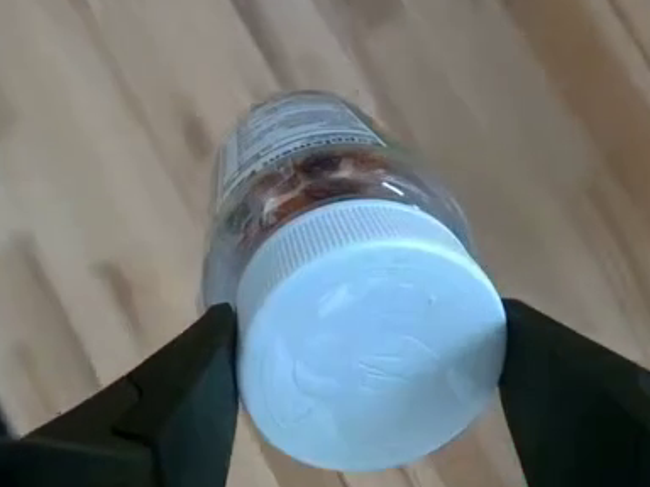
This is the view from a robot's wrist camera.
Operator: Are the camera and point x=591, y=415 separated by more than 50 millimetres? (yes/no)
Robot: yes
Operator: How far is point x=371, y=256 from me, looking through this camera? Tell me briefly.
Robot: Along the camera's viewing axis, point x=371, y=256 is 92 millimetres out.
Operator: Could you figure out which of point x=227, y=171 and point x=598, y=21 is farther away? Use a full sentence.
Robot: In terms of distance to the camera, between point x=227, y=171 and point x=598, y=21 the larger belongs to point x=598, y=21.
